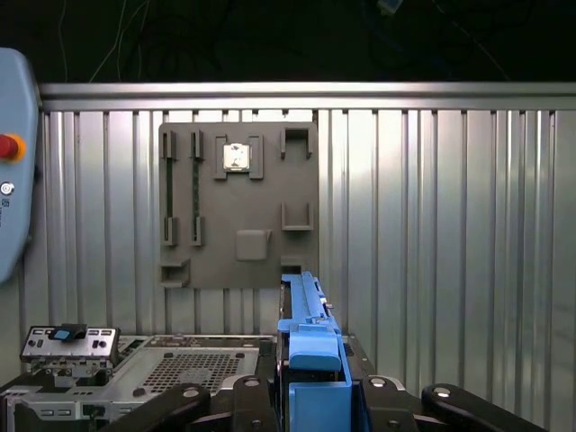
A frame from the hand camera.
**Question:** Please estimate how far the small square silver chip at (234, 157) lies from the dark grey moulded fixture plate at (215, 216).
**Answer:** 8.1 cm

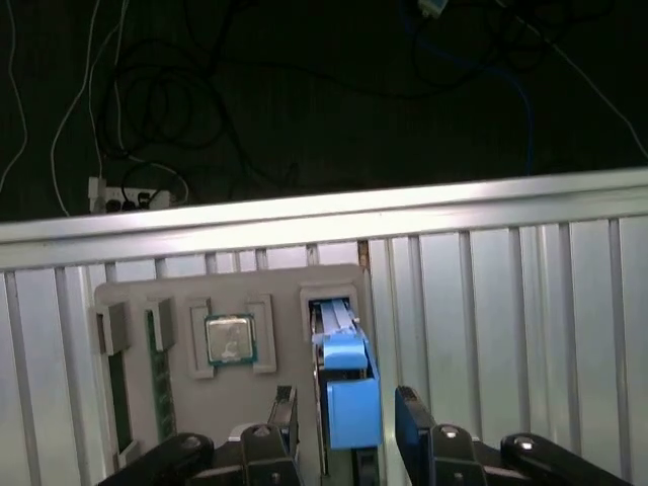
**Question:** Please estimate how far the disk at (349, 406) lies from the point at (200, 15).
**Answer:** 124.7 cm

